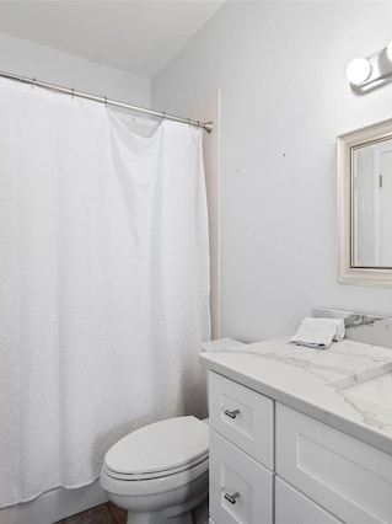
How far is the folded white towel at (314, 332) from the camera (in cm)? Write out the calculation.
Edges: (296, 331), (344, 334)
Real span ≈ 17.1 cm
Span in pixels = √((344 - 296)² + (334 - 331)²) = 48 px
Focal length ≈ 350 px
Depth = focal length × real span / span in pixels = 350 × 17.1 / 48 = 124.7 cm
